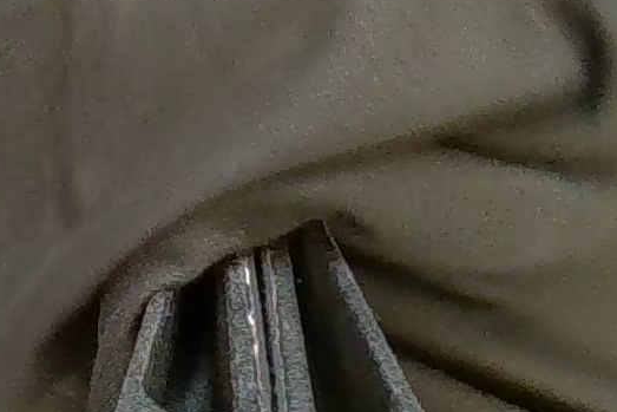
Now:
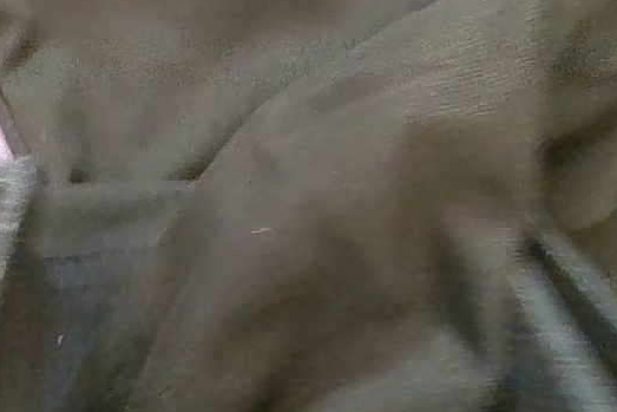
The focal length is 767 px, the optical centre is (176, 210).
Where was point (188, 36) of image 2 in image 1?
out of view
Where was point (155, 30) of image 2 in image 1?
out of view
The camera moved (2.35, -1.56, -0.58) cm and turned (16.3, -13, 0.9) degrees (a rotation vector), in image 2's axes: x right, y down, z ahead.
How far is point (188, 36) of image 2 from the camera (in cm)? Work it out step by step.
In image 1: out of view, so can't triangulate
Depth ≈ 12.9 cm
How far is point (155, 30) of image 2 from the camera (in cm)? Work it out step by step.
In image 1: out of view, so can't triangulate
Depth ≈ 13.0 cm
